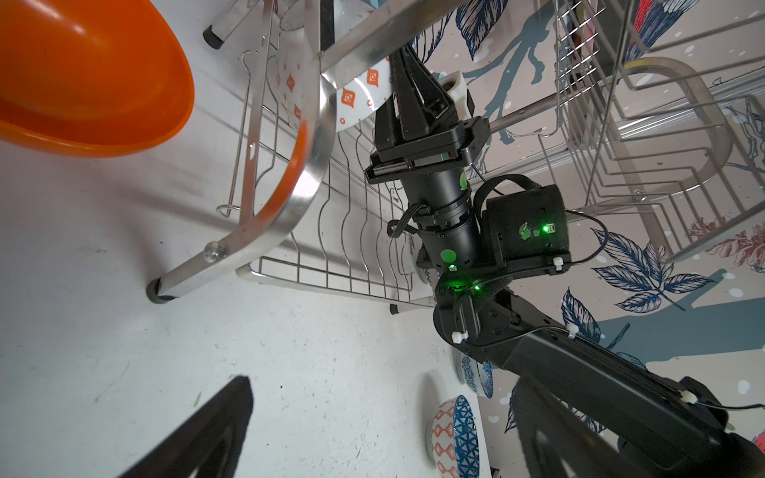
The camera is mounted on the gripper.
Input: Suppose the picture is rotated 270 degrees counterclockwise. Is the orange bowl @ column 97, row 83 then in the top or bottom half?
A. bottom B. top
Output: B
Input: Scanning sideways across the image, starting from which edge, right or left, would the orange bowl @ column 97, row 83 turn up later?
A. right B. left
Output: A
